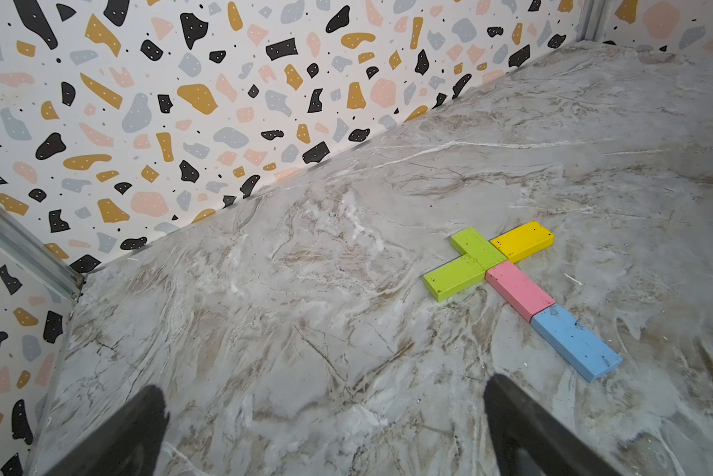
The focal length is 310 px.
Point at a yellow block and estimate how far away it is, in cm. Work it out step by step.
Pixel: (519, 243)
Edges: (501, 252), (548, 230)
Size in the image = sqrt((548 - 501)^2 + (252 - 230)^2) = 52 px
Real size: about 6.1 cm
Distance = focal length * real size / size in the image = 310 * 6.1 / 52 = 36.4 cm
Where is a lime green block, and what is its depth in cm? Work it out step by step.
Pixel: (461, 272)
Edges: (429, 289), (479, 264)
Size in the image = sqrt((479 - 429)^2 + (289 - 264)^2) = 56 px
Real size: about 6.3 cm
Distance = focal length * real size / size in the image = 310 * 6.3 / 56 = 34.9 cm
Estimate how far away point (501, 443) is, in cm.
8.3
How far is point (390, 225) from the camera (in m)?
0.439
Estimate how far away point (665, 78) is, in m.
0.497
